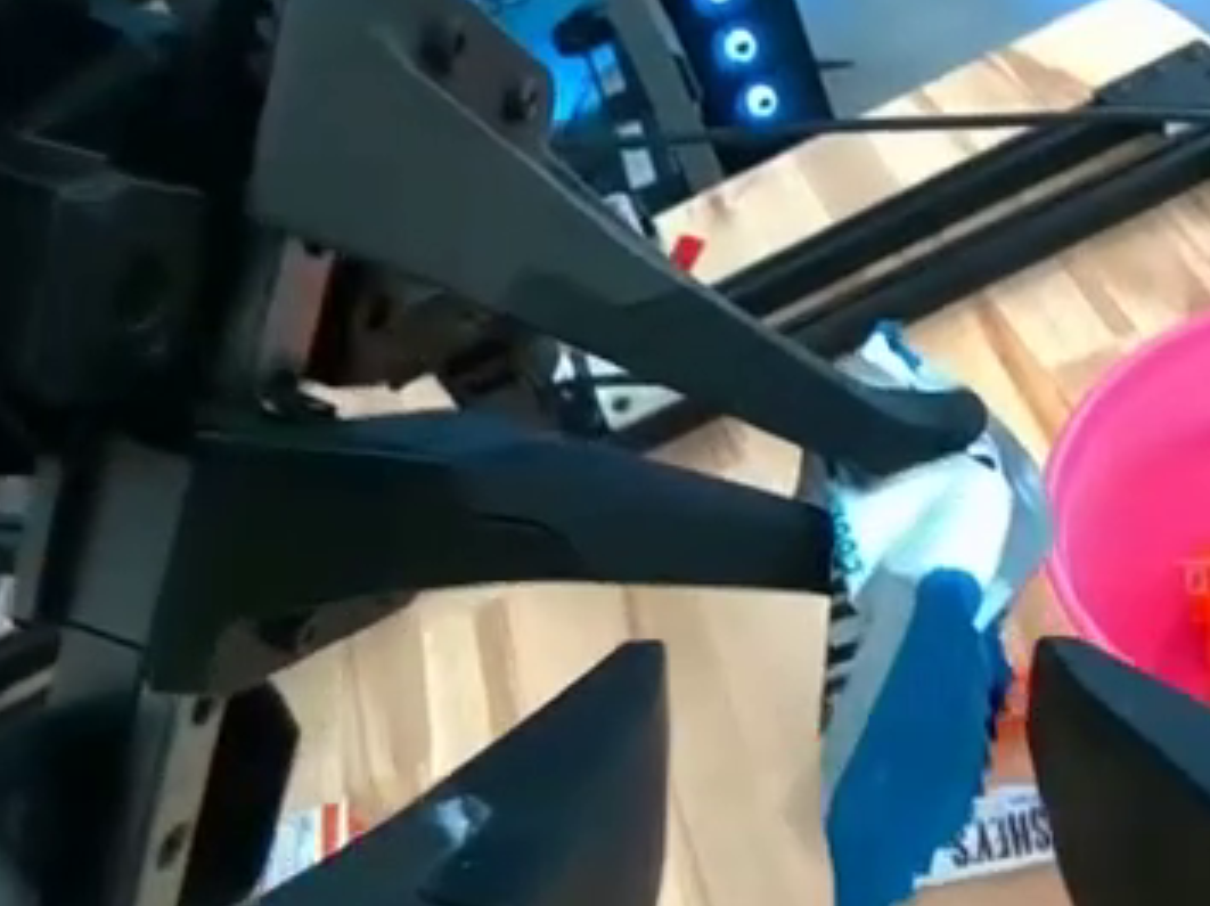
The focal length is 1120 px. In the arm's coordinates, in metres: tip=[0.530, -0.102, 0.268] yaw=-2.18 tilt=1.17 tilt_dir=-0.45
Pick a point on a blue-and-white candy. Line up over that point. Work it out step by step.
Blue-and-white candy: pixel (907, 671)
Spot straight below the gripper: below the picture
Error right in the picture ≈ 0.005 m
Error up in the picture ≈ -0.010 m (as if seen from straight overhead; perspective puts the point's pixel above the landing spot)
Picture right, in the arm's axes = (cos(yaw), sin(yaw)) = (cos(-2.18), sin(-2.18)) = (-0.572, -0.820)
Picture up, in the arm's axes = (-sin(yaw), cos(yaw)) = (0.820, -0.572)
Move = error right × picture right + error up × picture up = 0.005 × (-0.572, -0.820) + (-0.010) × (0.820, -0.572) = (-0.011, 0.002) m
Target = tip + move = (0.530, -0.102) + (-0.011, 0.002) = (0.519, -0.100) m
Distance to move = √((-0.011)² + 0.002²) = 0.011 m
Lined up to begin with (within 0.02 m)? 0.011 < 0.02, so yes
